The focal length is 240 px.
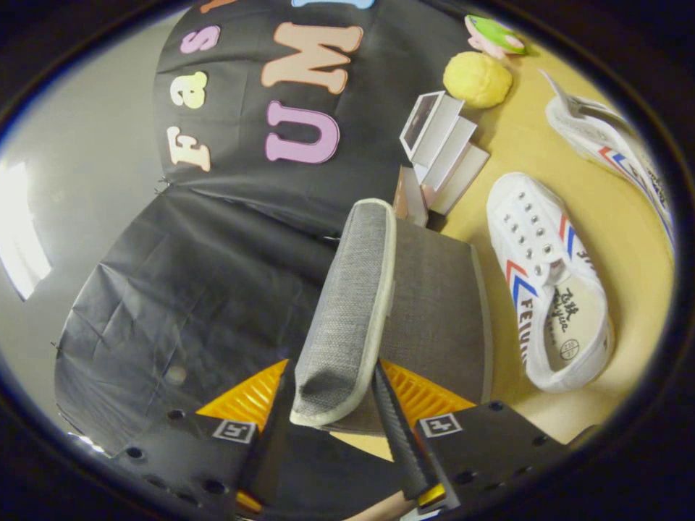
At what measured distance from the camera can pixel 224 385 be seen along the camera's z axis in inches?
26.92

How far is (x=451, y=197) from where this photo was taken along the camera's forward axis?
1.327 feet

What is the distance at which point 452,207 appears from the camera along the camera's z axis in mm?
415

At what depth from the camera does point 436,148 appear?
35.6 centimetres

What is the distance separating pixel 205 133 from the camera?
0.92 meters

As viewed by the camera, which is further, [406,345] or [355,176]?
[355,176]

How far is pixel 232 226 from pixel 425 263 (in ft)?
3.81

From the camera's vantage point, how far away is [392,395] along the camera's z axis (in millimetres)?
93

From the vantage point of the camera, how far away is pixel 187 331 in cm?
77.5

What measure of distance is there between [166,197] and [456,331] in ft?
5.81

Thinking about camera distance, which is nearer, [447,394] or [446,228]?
[447,394]

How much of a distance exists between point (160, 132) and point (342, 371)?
1.73 m

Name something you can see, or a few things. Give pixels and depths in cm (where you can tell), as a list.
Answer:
- yellow tabletop (617,217)
- storage box (436,318): 20.8 cm

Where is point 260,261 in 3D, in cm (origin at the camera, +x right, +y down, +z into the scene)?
(-40.1, 0.3, 105.5)

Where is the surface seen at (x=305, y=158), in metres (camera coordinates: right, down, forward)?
(-0.183, -0.538, 0.981)

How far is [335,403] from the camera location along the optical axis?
11.1 cm

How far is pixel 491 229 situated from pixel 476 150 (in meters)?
0.20

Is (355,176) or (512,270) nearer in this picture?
(512,270)
